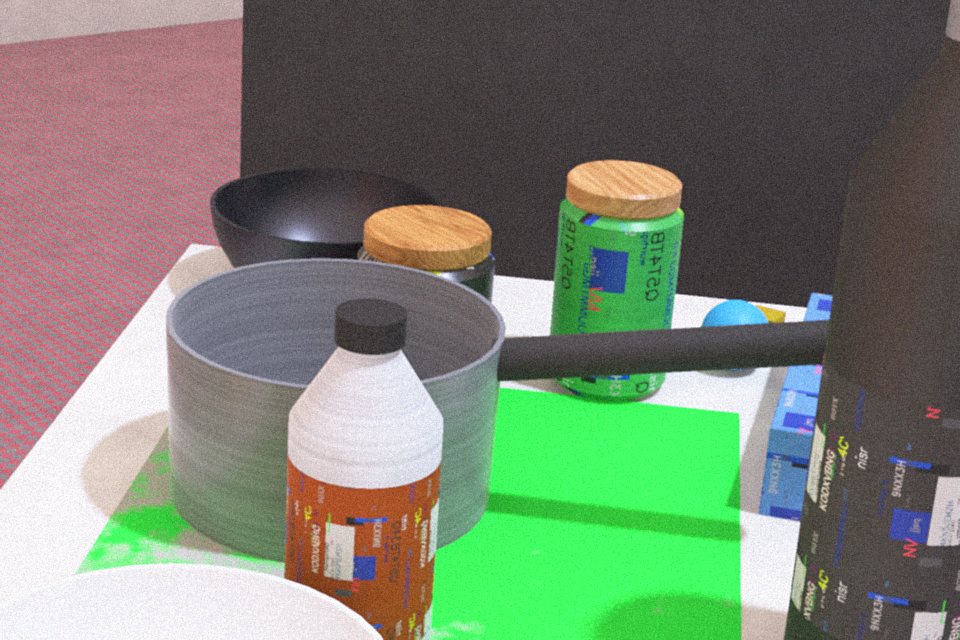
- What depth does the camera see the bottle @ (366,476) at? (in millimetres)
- 802 mm
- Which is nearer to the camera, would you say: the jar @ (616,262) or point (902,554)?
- point (902,554)
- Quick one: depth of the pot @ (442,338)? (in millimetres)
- 1044 mm
